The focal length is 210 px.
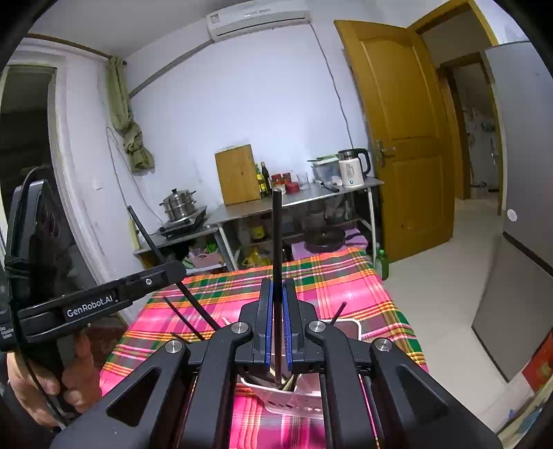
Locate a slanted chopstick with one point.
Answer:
[156, 249]

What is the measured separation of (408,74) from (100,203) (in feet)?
7.757

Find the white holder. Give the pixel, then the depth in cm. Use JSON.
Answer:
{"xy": [294, 404], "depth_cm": 21.8}

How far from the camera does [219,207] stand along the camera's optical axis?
1718 millimetres

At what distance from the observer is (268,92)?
4.648 ft

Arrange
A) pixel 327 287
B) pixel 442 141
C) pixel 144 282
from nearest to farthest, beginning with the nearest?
1. pixel 144 282
2. pixel 327 287
3. pixel 442 141

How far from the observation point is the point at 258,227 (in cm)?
165.5

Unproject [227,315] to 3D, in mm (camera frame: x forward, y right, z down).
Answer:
(498, -119, 211)

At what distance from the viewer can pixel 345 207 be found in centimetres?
157.2

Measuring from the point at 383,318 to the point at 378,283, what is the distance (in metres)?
0.121

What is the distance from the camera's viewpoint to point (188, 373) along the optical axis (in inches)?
2.41

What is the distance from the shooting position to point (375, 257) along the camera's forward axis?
1.391 metres

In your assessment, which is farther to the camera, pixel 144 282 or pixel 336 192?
pixel 336 192

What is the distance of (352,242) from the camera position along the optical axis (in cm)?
142.3

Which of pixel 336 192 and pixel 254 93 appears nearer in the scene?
pixel 336 192

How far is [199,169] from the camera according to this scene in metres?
1.632

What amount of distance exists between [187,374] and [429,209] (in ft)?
6.100

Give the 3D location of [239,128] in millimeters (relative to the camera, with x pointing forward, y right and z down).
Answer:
(1523, -277, -813)

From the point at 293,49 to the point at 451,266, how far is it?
215.3cm
